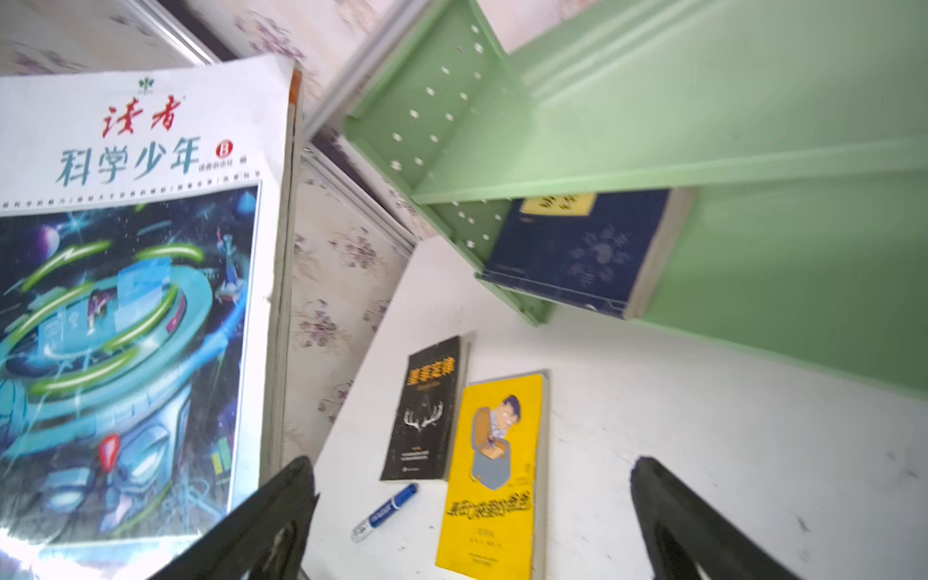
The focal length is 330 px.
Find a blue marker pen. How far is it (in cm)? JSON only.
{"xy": [384, 513], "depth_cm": 48.3}
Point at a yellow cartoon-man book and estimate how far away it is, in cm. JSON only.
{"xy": [497, 477], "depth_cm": 39.9}
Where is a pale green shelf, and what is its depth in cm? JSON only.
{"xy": [703, 126], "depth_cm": 12.9}
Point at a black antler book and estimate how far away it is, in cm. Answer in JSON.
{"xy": [427, 411], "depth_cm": 53.9}
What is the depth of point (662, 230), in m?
0.254
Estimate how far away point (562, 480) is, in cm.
36.1
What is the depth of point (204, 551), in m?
0.061
